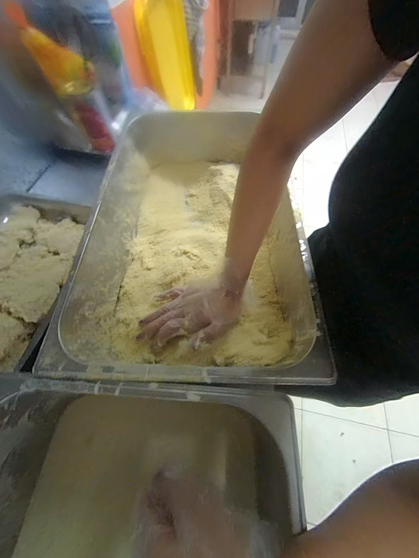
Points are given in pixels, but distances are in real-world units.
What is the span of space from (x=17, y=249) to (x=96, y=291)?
0.988ft

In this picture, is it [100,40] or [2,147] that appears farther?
[100,40]

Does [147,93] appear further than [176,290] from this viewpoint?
Yes

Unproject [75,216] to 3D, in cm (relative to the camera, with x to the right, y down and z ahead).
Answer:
(-31.6, -14.8, 48.4)

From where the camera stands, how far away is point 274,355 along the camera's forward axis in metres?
0.270

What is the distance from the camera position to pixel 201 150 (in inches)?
20.23

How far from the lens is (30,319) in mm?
351

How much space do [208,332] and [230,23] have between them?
2727 mm

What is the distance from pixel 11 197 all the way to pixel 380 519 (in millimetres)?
772

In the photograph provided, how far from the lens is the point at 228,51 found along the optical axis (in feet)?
6.442

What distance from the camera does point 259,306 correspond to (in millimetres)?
347

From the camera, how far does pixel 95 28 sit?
1.726 feet

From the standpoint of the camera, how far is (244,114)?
1.526ft

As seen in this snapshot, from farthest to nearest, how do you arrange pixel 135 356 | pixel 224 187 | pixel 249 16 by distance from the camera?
pixel 249 16 > pixel 224 187 > pixel 135 356

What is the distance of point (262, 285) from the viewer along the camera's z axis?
375mm

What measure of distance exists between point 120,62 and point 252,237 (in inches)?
29.72

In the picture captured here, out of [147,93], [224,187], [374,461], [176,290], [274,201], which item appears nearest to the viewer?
[274,201]

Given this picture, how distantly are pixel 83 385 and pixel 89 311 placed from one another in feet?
0.355

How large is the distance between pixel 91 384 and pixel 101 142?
63.3 cm

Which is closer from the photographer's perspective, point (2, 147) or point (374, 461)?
point (2, 147)

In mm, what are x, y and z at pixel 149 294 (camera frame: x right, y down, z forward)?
(-111, 28, 382)

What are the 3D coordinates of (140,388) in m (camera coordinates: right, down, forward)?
(-0.071, 0.112, 0.211)

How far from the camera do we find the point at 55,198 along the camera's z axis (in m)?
0.581
